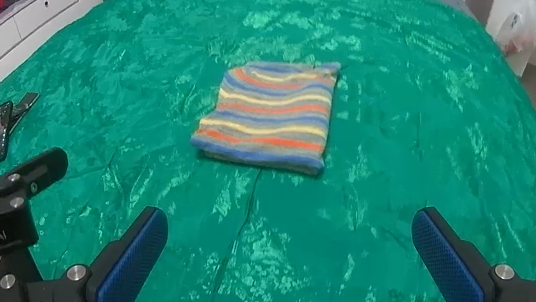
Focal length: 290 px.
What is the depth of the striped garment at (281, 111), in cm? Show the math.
True size ≈ 19.6 cm
Endpoints: (217, 101), (329, 119)
Size in pixels = √((329 − 217)² + (119 − 101)²) = 113 px
Depth = focal length × true size / size in pixels = 290 × 19.6 / 113 = 50.3 cm
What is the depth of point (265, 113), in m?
0.478
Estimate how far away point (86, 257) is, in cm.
28.7
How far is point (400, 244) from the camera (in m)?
0.326
